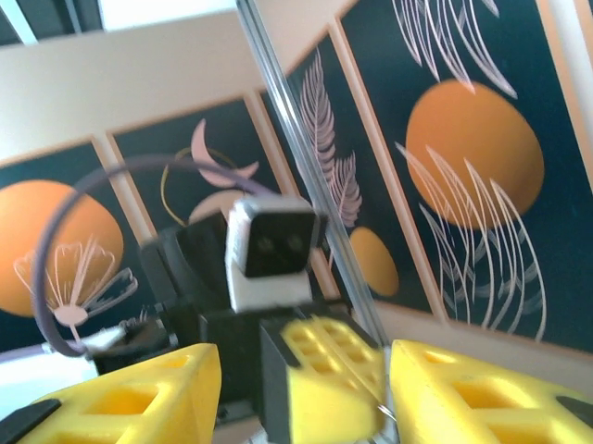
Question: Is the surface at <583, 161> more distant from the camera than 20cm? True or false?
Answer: true

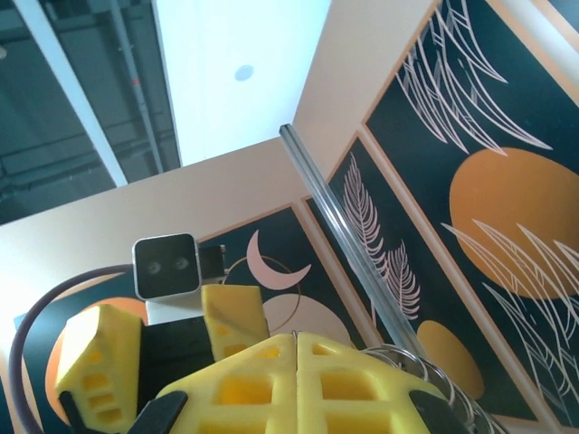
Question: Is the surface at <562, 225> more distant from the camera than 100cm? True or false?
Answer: false

